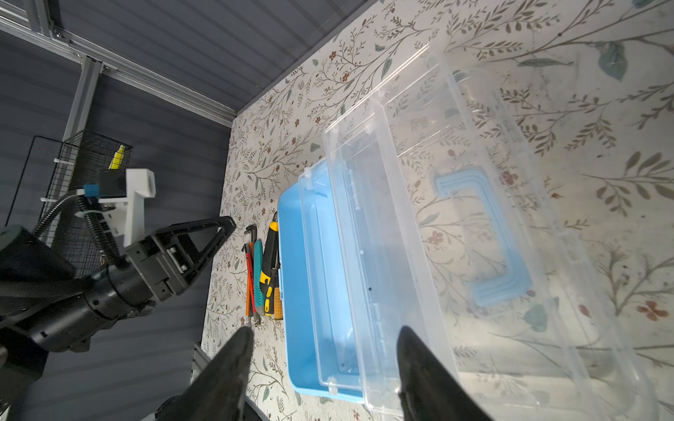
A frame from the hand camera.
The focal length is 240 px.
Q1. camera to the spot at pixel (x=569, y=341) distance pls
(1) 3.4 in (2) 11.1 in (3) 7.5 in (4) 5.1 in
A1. (3)

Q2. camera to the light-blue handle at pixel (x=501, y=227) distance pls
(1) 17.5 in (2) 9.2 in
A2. (2)

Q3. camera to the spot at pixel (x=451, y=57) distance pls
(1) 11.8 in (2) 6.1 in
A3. (1)

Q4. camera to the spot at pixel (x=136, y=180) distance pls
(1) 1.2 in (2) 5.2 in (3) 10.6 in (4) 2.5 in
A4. (3)

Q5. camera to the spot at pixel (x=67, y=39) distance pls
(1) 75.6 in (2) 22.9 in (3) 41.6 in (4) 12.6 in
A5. (2)

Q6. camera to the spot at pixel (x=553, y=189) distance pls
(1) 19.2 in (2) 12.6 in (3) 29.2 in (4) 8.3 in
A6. (4)

